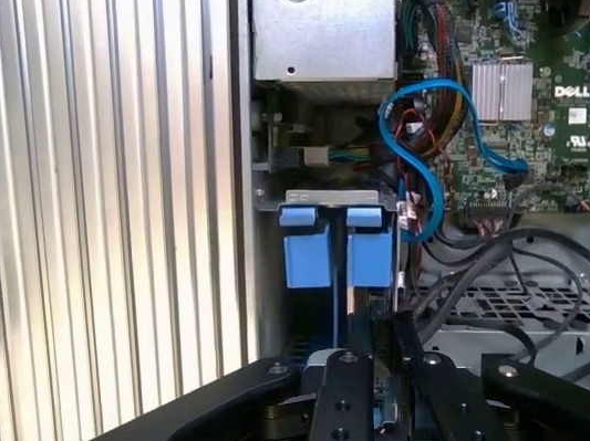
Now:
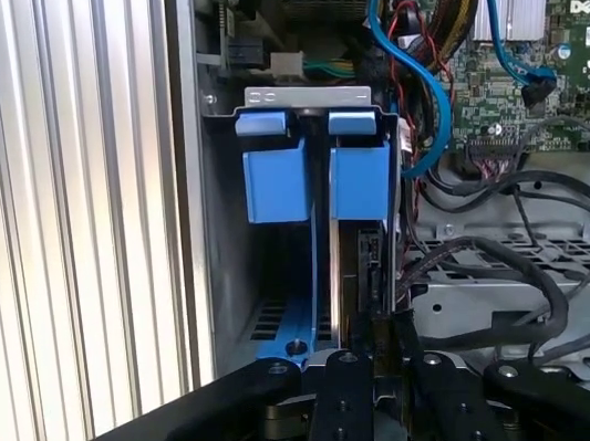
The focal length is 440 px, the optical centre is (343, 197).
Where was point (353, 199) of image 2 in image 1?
[364, 271]
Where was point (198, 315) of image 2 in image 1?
[249, 356]
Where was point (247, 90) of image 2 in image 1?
[287, 191]
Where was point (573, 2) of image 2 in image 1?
[557, 88]
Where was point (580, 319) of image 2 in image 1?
[556, 362]
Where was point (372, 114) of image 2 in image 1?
[379, 210]
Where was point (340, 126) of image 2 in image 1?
[355, 221]
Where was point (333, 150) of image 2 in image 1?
[350, 236]
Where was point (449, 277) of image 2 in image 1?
[446, 324]
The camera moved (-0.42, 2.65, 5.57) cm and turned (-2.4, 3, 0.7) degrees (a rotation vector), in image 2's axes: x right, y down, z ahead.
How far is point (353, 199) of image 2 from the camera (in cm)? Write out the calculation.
Same point in image 1: (364, 271)
Lens distortion: small
Corrected for the turn = (364, 271) rotated by (2.4, -3, -0.7) degrees = (342, 252)
Shift in y = 252 − 199 = 53 px
Pixels from centre = 252 − 197 = 55 px
Depth = (focal length × move down − pixels from centre × move ahead) / shift = (440 × 2.65 − 55 × 5.57) / 53 = (1166 − 306.35) / 53 = 859.65 / 53 = 16.2 cm
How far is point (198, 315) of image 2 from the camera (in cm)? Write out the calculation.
Same point in image 1: (249, 356)
Lens distortion: small
Corrected for the turn = (249, 356) rotated by (2.4, -3, -0.7) degrees = (228, 339)
Shift in x = 228 − 198 = 30 px
Pixels from centre = 228 − 343 = -115 px
Depth = (focal length × move right − pixels from centre × move ahead) / shift = (440 × (-0.42) − (-115) × 5.57) / 30 = (-184.8 − (-640.55)) / 30 = 455.75 / 30 = 15.2 cm
